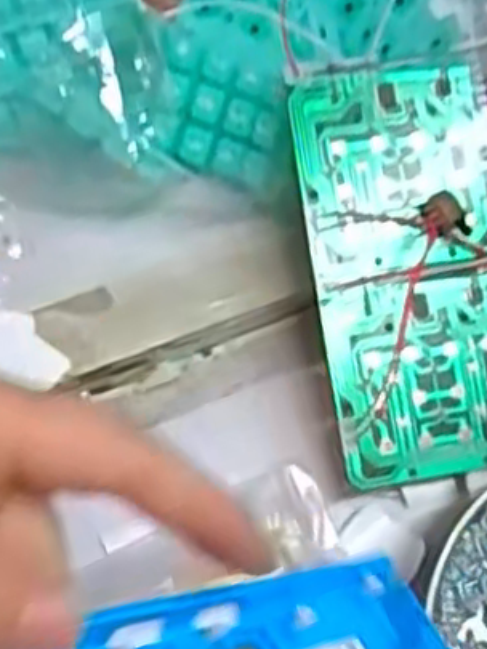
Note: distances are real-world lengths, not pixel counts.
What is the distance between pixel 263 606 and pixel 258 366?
0.441ft

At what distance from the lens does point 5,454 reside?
21.3 centimetres

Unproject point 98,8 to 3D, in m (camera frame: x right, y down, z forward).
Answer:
(-0.052, -0.112, 0.393)

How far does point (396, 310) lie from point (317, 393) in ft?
0.145

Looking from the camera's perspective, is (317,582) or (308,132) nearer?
(317,582)

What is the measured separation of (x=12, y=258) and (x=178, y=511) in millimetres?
172

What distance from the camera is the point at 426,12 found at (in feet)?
1.422

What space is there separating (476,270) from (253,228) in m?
0.086

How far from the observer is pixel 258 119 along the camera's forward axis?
0.389 m

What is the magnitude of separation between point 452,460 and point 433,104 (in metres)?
0.126

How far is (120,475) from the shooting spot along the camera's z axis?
0.729 feet

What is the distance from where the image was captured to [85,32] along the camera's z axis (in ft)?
1.280

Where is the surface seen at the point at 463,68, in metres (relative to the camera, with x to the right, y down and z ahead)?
(0.079, -0.090, 0.383)

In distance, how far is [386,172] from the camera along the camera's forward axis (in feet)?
1.224

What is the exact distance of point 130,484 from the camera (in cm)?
22.4

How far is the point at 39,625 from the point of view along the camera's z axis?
20.9 cm

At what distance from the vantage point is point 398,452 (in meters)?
0.354

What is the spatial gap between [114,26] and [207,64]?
0.037 metres

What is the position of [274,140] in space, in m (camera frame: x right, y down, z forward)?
(0.012, -0.066, 0.390)
